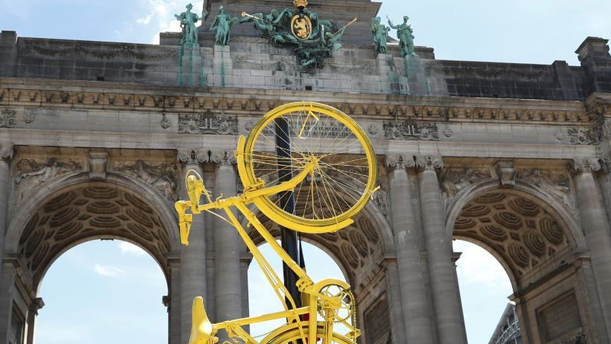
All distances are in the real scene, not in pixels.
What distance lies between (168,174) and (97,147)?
281 cm

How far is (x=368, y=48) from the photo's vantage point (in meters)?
33.7

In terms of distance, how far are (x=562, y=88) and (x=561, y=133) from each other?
2.56 meters

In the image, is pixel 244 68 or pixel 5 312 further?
pixel 244 68

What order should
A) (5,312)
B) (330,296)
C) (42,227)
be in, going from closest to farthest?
(330,296) → (5,312) → (42,227)

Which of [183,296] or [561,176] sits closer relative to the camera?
[183,296]

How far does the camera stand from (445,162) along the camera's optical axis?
106 feet

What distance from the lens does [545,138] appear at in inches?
1308

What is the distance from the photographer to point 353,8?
35969mm

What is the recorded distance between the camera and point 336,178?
31784mm

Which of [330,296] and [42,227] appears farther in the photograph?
[42,227]

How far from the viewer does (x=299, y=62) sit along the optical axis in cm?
3267

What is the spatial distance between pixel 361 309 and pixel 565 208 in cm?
969

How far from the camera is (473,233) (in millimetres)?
38684

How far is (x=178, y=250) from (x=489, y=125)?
44.6ft

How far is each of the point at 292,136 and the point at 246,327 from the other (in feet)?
24.3

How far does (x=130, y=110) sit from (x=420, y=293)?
12745 millimetres

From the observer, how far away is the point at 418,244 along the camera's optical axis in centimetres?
3038

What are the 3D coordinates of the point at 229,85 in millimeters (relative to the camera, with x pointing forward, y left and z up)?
(31651, 3012, 3423)

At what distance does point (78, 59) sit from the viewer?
31277mm

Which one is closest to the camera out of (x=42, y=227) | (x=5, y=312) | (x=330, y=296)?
(x=330, y=296)

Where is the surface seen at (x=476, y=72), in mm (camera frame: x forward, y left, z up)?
(34457, -7273, 4211)

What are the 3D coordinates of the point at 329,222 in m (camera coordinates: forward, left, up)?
(12.08, -0.36, -0.76)
